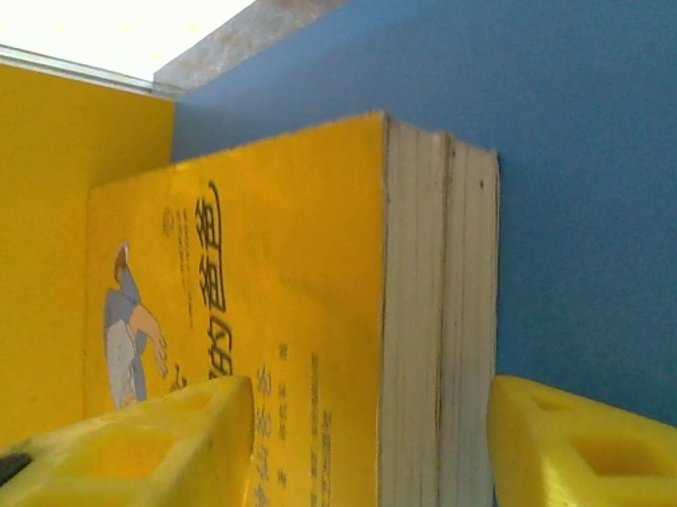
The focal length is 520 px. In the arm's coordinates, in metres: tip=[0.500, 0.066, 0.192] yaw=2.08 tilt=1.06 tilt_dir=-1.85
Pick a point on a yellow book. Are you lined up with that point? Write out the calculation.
Yellow book: pixel (309, 262)
Where the gripper would land if lowered vertically: (372, 401)
Error right in the image ≈ -0.010 m
Error up in the image ≈ 0.025 m
Image right, in the arm's axes = (cos(yaw), sin(yaw)) = (cos(2.08), sin(2.08)) = (-0.487, 0.873)
Image up, in the arm's axes = (-sin(yaw), cos(yaw)) = (-0.873, -0.487)
Move = error right × image right + error up × image up = -0.010 × (-0.487, 0.873) + 0.025 × (-0.873, -0.487) = (-0.017, -0.021) m
New position = tip + move = (0.500, 0.066) + (-0.017, -0.021) = (0.483, 0.045) m
Length of the move = √((-0.017)² + (-0.021)²) = 0.027 m
Lined up (within 0.02 m)? 0.027 ≥ 0.02, so no
